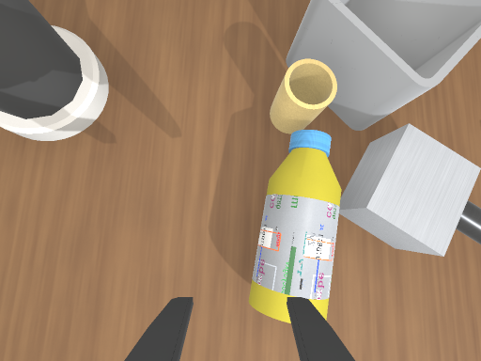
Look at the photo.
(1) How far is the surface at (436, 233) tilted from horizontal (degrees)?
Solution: 0 deg.
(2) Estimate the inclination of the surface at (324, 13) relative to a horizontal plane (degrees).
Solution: 90 deg.
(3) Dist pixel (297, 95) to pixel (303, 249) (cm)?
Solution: 13.3 cm.
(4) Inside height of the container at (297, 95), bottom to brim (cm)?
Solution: 4.8 cm.
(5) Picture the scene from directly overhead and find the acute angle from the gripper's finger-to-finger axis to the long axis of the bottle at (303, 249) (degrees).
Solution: 79 deg.
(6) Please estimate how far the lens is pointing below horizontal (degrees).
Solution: 80 deg.
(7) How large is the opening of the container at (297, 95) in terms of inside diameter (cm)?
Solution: 3.1 cm.
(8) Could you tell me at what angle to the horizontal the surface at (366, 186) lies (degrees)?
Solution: 90 deg.
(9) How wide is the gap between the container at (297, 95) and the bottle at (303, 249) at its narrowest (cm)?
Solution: 0.9 cm.
